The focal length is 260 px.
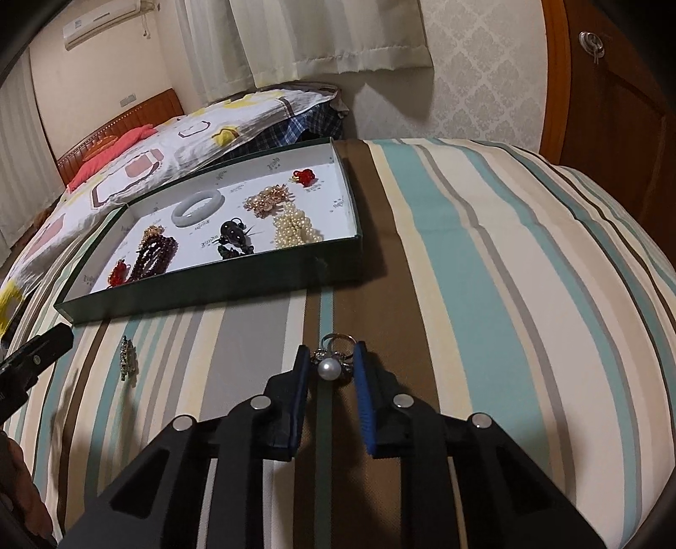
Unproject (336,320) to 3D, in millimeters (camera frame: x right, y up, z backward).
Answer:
(4, -18, -147)

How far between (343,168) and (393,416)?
20.7 centimetres

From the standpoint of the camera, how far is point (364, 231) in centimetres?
19.4

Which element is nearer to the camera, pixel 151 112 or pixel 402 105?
pixel 402 105

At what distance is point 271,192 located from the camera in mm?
245

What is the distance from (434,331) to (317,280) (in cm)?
7.6

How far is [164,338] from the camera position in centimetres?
15.6

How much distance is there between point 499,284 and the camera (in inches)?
5.65

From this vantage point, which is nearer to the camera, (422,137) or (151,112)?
(422,137)

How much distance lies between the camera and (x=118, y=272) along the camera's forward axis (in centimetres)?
21.0

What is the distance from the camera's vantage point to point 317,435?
0.11 metres

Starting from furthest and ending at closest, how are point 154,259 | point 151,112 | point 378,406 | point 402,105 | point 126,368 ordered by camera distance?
point 151,112
point 402,105
point 154,259
point 126,368
point 378,406

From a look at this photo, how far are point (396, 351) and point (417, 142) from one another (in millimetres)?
398

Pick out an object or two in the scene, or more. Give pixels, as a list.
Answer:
- pearl ring (332, 366)

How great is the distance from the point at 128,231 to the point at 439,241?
0.41 meters

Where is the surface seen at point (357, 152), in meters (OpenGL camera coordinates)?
(0.035, 0.177, -0.299)

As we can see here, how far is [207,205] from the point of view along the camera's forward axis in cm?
26.7

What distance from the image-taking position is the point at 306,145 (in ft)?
0.91
